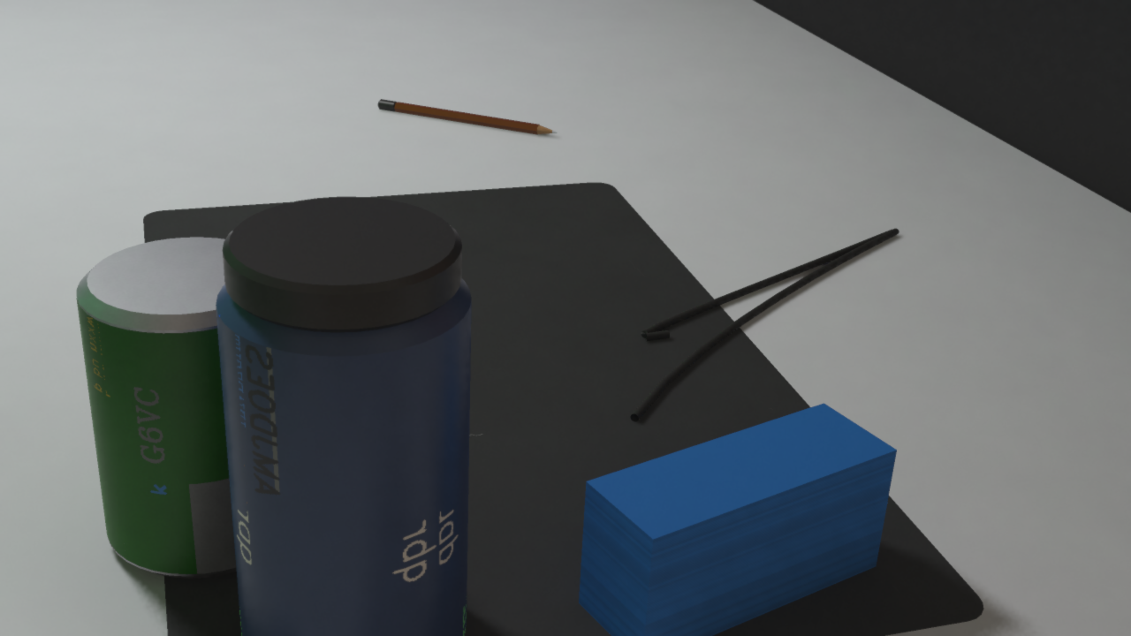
**Question:** Can you tell how far the jar at x=347, y=419 is from the camera?
**Answer:** roughly 396 millimeters

**Question:** Say the depth of the spot at pixel x=797, y=549.
**Answer:** roughly 498 millimeters

**Question:** Can you tell how far the spot at pixel x=440, y=506 is from the camera?
**Answer:** roughly 429 millimeters

**Question:** For the block at x=733, y=526 and the spot at pixel x=852, y=248, whose distance to the camera is larger?
**Answer:** the spot at pixel x=852, y=248

**Question:** dist the spot at pixel x=289, y=602 to the block at x=733, y=526?
**Answer:** roughly 153 millimeters

**Question:** Please tell me whether the spot at pixel x=240, y=416 or the pencil at x=464, y=117 is farther from the camera.
**Answer:** the pencil at x=464, y=117

**Question:** quick q: the spot at pixel x=289, y=602 farther from cam than the spot at pixel x=479, y=124?
**Answer:** nope

